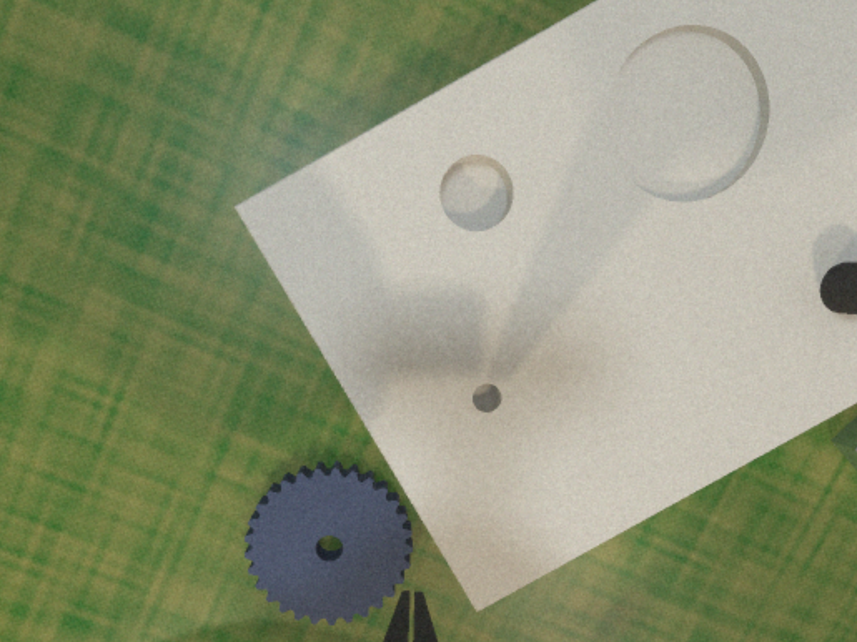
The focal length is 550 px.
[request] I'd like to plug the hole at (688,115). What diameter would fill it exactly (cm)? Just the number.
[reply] 4.7
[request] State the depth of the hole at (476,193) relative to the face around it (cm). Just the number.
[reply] 0.9
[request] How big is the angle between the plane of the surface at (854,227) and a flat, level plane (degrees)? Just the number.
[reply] 0
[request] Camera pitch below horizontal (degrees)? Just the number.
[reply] 84
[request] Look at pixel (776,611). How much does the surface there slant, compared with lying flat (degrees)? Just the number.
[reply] 0
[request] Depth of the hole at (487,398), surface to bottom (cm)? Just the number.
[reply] 0.6
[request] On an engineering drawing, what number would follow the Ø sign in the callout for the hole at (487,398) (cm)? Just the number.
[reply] 0.9
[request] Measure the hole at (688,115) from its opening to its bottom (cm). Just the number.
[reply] 0.4
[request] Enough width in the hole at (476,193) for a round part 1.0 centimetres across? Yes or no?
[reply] yes
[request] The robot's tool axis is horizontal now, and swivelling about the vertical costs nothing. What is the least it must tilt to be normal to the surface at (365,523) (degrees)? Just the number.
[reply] 90
